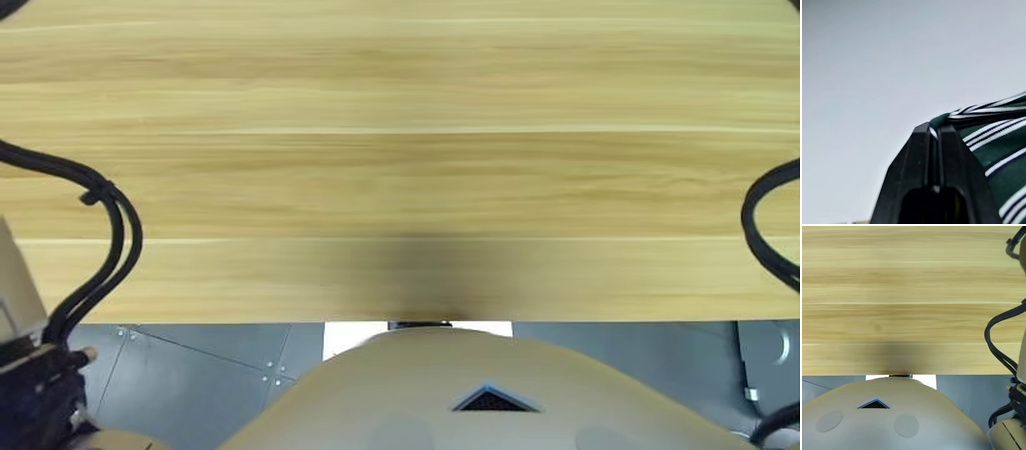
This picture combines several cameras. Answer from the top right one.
Query: I'd like to know which is nearer the camera: the surface at [926, 147] or the surface at [1009, 148]. Tell me briefly.
Result: The surface at [926, 147], by the look of it.
Query: How far does the camera sit from the T-shirt at [1022, 153] in cm? Tell me briefly.
Result: About 8.1 cm.
Query: Is the surface at [919, 137] less than 20 cm from the camera?
Result: yes
Query: What's the range from the camera to the surface at [1002, 179] in cm? Tell me briefly.
Result: Around 8.2 cm.
Query: Guess how far the surface at [964, 127] is from the lens. Use cm. Tell me briefly.
Result: That's 8.5 cm.
Query: How far is the T-shirt at [1022, 153] to the surface at [926, 147] in cm? Tell me briefly.
Result: The distance is about 6.4 cm.
Query: Taking the surface at [956, 135] as the closer one, how much farther is the surface at [951, 118] in cm? Tell me briefly.
Result: Estimated 2.6 cm.
